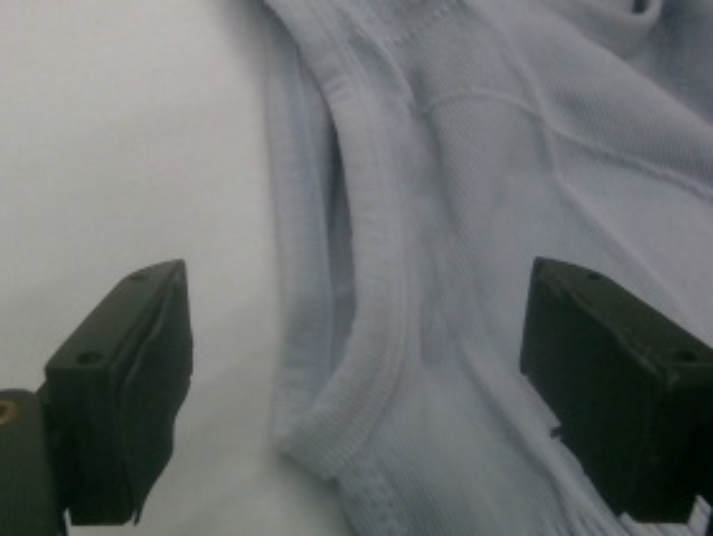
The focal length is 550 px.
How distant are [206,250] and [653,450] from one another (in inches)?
4.63

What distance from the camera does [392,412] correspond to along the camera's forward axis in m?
0.13

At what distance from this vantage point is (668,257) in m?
0.20

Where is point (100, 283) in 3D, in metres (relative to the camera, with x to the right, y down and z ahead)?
(-0.068, 0.004, 0.140)

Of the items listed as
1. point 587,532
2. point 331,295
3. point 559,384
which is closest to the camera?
point 559,384

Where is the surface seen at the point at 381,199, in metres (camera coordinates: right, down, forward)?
(0.007, -0.020, 0.166)

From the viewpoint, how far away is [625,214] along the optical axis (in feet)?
0.65

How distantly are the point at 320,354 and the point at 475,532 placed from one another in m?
0.05

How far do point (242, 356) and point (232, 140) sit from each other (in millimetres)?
74

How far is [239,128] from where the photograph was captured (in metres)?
0.18

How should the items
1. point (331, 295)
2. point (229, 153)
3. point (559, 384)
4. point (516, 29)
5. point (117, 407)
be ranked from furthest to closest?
point (516, 29) → point (229, 153) → point (331, 295) → point (559, 384) → point (117, 407)

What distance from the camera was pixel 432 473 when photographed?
125mm

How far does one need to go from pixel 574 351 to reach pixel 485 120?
0.12 metres

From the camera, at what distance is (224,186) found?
0.546 feet

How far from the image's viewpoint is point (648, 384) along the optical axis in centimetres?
7.2

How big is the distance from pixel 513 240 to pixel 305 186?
0.07 metres

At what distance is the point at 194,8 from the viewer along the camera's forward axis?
0.661 feet

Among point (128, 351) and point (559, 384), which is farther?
point (559, 384)

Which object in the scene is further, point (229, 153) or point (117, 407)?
point (229, 153)

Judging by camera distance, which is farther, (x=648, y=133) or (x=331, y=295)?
(x=648, y=133)

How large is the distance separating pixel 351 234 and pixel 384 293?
0.02 m

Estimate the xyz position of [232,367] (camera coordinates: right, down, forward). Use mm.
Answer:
(-32, 26, 140)

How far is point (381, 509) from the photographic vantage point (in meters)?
0.12
